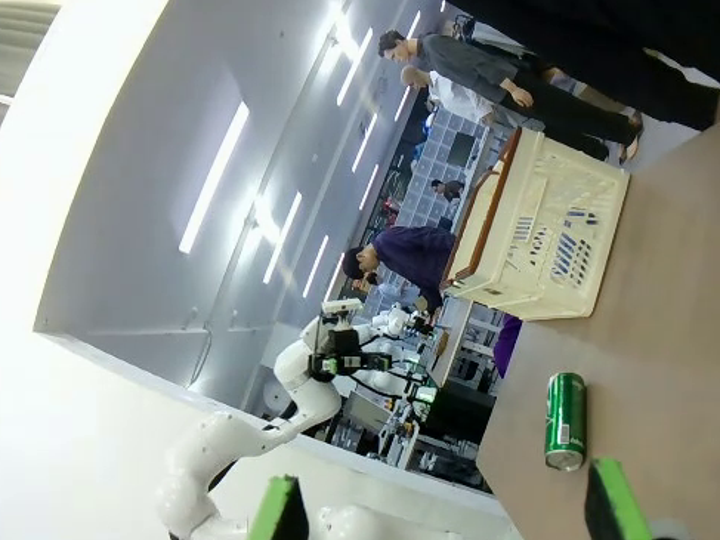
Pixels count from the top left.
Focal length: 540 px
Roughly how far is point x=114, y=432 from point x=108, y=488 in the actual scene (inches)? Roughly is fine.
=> 7
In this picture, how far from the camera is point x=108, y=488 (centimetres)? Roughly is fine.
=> 133
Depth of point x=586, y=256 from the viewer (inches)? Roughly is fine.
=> 30
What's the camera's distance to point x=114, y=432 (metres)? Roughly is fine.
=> 1.36
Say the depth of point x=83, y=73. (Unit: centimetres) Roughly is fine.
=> 183
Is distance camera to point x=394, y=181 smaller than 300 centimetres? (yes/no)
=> No
